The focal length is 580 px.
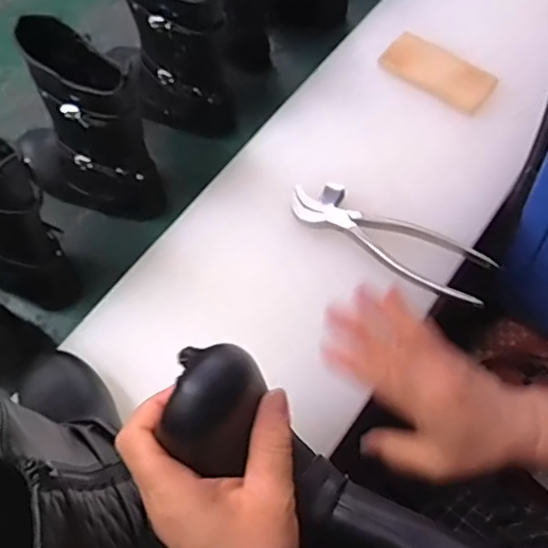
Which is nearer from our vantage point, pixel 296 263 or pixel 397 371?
pixel 397 371

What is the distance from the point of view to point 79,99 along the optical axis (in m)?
0.47

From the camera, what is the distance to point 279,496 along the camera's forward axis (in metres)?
0.29

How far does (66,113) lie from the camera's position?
48.1 cm

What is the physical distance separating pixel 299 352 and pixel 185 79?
31.3cm

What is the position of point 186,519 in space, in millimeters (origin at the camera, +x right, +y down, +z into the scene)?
(-41, 116, 273)

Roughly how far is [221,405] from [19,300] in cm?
37.8

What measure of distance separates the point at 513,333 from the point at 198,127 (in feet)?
1.54

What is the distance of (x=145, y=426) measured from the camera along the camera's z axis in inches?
11.41

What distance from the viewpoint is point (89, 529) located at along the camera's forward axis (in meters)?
0.29

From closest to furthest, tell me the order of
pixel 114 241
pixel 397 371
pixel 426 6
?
pixel 397 371 < pixel 114 241 < pixel 426 6

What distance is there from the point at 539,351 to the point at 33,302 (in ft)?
1.90

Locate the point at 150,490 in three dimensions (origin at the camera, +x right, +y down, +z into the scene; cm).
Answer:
(-6.0, 10.4, 27.7)

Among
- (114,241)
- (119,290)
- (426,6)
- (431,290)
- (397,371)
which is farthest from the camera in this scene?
(426,6)

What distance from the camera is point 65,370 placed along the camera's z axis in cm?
44.9

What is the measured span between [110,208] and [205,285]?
6.06 inches

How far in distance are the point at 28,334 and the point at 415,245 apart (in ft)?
1.17

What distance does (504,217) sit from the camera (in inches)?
22.71

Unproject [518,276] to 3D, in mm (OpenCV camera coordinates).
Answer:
(268, 2, 630)

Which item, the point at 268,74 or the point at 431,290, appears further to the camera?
the point at 268,74

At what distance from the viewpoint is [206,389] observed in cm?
28.0

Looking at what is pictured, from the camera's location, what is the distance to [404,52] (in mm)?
618
